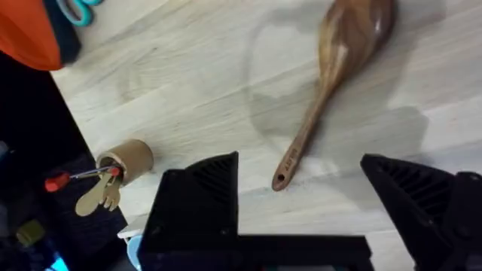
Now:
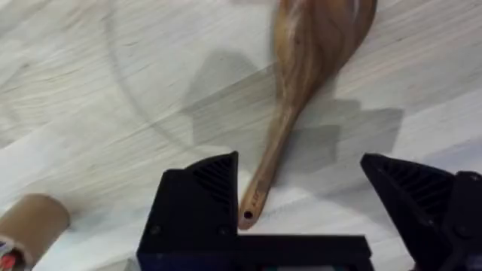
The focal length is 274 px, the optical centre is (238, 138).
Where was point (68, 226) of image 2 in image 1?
[151, 168]
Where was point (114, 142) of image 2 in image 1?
[196, 107]
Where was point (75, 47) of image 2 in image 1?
[187, 38]
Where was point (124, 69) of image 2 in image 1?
[214, 55]
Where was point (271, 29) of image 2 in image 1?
[317, 35]
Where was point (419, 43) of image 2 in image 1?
[431, 52]
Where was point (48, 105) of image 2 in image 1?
[161, 75]
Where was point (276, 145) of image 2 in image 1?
[310, 121]
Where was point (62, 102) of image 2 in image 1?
[170, 74]
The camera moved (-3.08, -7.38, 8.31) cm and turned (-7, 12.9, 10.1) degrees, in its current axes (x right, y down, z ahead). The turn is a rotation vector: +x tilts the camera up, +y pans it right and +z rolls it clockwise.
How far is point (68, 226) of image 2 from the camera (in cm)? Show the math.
Same point in image 1: (151, 168)
Lens distortion: small
Without the rotation = (151, 168) rotated by (7, -12.9, -10.1) degrees = (83, 158)
Disparity in y = 158 − 226 = -68 px
Pixels from centre = 158 − 138 = 20 px
Depth = (focal length × move down − pixels from centre × move ahead) / disparity = (274 × (-7.38) − 20 × 8.31) / (-68) = (-2022.12 − 166.2) / (-68) = -2188.32 / (-68) = 32.2 cm
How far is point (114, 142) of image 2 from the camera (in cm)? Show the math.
Same point in image 1: (196, 107)
Lens distortion: small
Without the rotation = (196, 107) rotated by (7, -12.9, -10.1) degrees = (120, 84)
Disparity in y = 84 − 142 = -58 px
Pixels from centre = 84 − 138 = -54 px
Depth = (focal length × move down − pixels from centre × move ahead) / disparity = (274 × (-7.38) − (-54) × 8.31) / (-58) = (-2022.12 − (-448.74)) / (-58) = -1573.38 / (-58) = 27.1 cm
